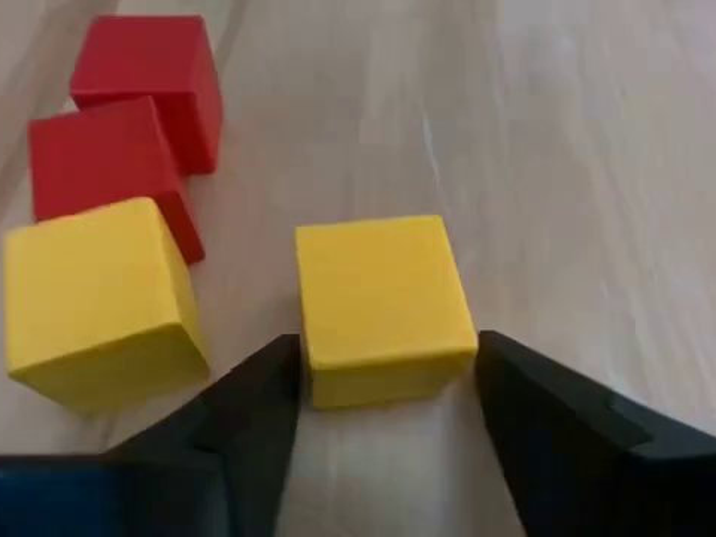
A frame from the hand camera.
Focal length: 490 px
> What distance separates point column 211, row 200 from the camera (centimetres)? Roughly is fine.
Maybe 13 centimetres.
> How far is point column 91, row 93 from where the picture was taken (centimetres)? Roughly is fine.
Point column 91, row 93 sits about 11 centimetres away.
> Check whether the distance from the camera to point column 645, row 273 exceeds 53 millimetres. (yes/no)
Yes
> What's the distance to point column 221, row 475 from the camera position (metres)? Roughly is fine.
Maybe 0.06 metres.
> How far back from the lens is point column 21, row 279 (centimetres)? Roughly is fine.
Estimated at 9 centimetres.
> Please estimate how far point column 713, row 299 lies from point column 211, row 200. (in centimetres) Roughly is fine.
That's roughly 13 centimetres.
